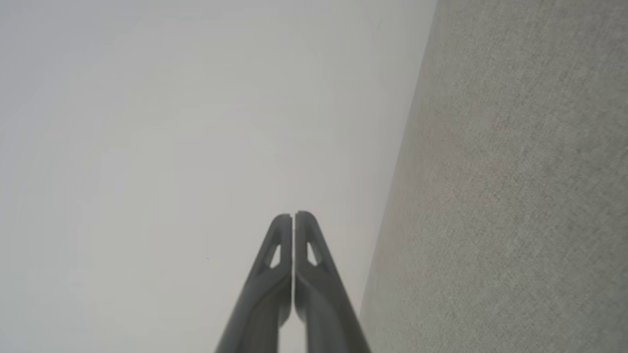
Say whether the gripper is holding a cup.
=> No, it isn't.
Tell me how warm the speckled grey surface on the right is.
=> I can't tell its temperature from a photo.
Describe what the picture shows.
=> A dark grey two-fingered gripper, its fingertips together, points toward a plain white surface on the left and a speckled grey one on the right.
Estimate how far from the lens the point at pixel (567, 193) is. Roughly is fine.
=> 0.17 m
